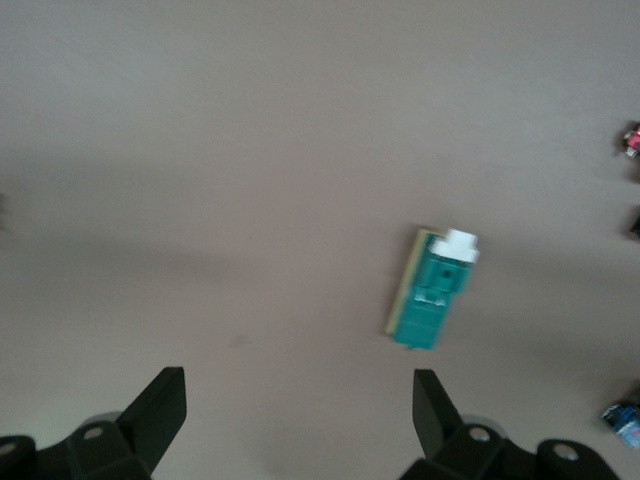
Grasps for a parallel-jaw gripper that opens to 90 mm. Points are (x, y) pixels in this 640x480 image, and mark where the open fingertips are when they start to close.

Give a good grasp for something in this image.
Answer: [[403, 263], [451, 307]]

